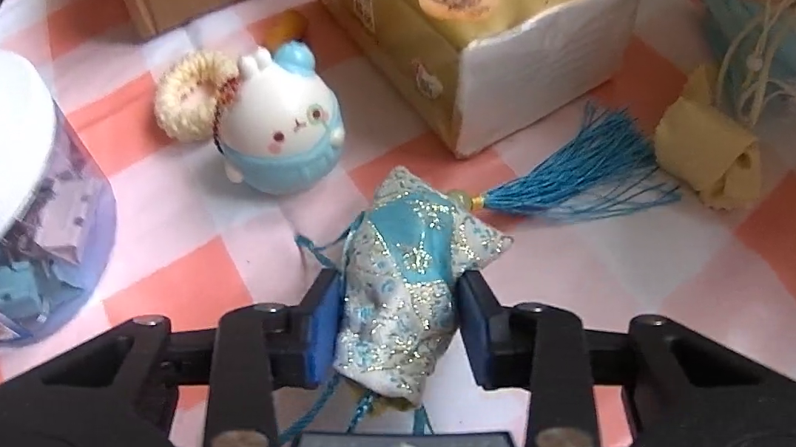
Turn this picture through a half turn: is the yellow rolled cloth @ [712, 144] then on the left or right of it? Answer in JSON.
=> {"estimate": "left"}
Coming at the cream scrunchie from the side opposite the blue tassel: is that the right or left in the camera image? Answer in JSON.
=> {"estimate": "left"}
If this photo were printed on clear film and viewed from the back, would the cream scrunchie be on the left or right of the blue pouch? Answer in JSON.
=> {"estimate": "right"}
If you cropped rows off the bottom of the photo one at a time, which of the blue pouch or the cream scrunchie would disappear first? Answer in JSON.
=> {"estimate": "the blue pouch"}
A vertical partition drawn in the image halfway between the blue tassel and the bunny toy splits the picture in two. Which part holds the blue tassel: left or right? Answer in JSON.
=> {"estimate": "right"}
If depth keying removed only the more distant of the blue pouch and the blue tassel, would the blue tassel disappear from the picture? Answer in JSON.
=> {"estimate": "yes"}
